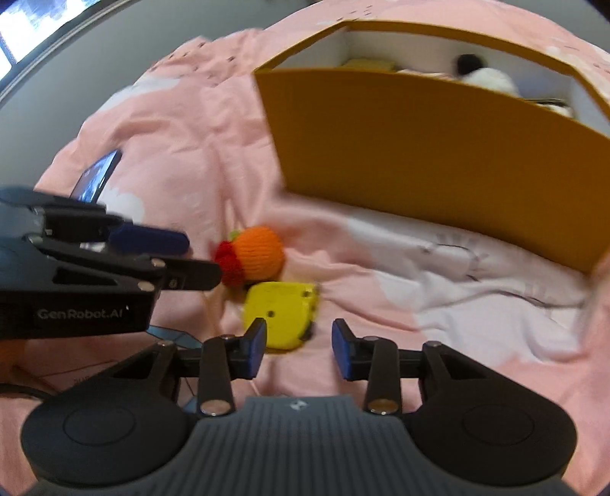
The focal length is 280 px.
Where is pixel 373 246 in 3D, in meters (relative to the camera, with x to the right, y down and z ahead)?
(0.055, -0.008, 0.207)

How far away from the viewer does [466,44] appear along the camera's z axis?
8.61 inches

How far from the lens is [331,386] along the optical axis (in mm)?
178

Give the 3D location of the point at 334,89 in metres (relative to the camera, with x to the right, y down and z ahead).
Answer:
(0.021, -0.104, 0.156)

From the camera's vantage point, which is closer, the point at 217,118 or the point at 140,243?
the point at 140,243

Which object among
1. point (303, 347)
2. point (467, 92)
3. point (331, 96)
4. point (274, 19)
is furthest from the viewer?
point (274, 19)

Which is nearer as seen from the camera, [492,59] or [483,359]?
[483,359]

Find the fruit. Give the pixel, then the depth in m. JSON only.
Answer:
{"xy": [259, 250], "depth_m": 0.217}

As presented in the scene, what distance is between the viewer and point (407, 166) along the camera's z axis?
17.8cm

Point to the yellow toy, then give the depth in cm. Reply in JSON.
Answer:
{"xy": [280, 311], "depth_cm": 20.6}

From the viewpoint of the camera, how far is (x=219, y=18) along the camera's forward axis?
1.116m

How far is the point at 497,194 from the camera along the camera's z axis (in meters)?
0.156

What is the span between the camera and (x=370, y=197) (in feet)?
0.714

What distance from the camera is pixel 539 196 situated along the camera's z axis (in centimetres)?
13.7

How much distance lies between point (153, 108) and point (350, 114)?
0.238m

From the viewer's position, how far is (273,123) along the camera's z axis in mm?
199

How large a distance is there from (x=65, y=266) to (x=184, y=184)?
16.1cm

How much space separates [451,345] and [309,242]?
13.7 centimetres

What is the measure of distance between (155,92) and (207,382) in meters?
0.355
